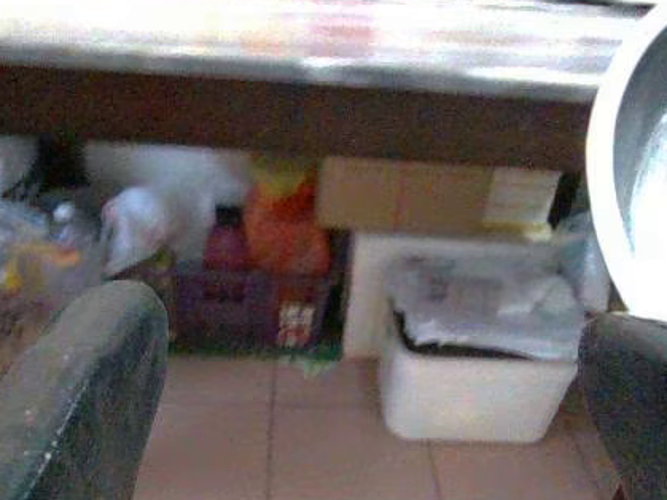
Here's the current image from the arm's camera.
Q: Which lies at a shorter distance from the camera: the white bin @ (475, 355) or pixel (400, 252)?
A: The white bin @ (475, 355).
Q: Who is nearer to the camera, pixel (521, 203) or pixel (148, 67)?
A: Pixel (148, 67).
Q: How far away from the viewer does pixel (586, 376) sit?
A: Roughly 10.1 centimeters.
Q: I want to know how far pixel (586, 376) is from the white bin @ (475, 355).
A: Roughly 92.3 centimeters.
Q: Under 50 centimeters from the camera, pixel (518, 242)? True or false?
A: False.
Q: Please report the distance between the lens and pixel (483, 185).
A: Roughly 112.8 centimeters.
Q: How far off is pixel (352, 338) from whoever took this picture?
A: Roughly 124.7 centimeters.
